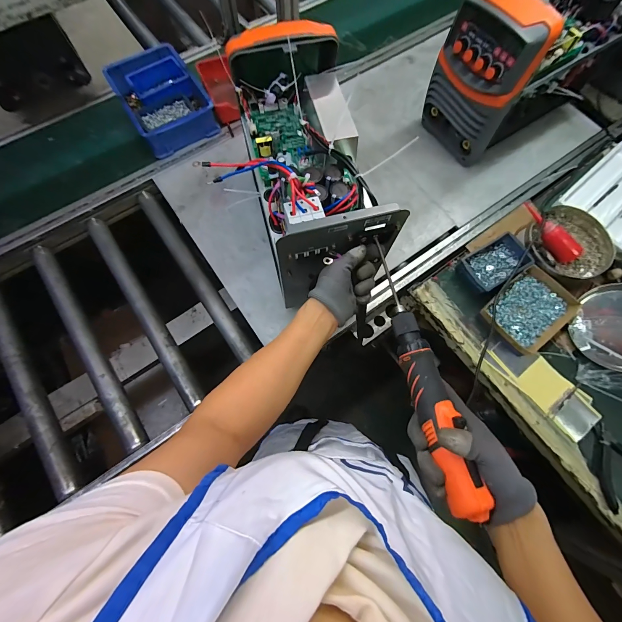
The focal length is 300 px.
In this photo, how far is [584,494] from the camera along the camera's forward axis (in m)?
0.604

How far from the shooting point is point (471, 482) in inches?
11.89

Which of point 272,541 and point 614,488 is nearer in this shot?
point 272,541

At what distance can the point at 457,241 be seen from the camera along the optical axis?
78.0 centimetres

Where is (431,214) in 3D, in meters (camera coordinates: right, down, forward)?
(0.329, -0.264, 0.813)

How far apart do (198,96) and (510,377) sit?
1134mm

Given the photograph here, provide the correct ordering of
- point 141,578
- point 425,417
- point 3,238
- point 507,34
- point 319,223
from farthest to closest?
point 3,238, point 507,34, point 319,223, point 425,417, point 141,578

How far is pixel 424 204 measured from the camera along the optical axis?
819mm

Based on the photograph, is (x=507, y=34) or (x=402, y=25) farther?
(x=402, y=25)

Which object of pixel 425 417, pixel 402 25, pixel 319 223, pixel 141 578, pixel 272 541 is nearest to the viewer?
pixel 141 578

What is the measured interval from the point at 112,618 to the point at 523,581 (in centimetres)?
35.8

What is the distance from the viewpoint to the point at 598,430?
62.9cm

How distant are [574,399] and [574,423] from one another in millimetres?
49

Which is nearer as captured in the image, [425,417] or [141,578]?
[141,578]

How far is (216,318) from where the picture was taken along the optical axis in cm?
72.3

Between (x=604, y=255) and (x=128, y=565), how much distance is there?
993mm

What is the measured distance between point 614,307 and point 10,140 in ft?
5.149

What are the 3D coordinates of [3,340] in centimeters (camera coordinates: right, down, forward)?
(-71.0, 6.7, 68.7)

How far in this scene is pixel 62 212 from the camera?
2.626ft

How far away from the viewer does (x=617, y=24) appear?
0.697m

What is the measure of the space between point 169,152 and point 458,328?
0.904 metres

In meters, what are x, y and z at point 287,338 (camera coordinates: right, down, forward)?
(-0.031, 0.036, 0.399)

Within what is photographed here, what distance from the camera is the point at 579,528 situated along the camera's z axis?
2.666 ft
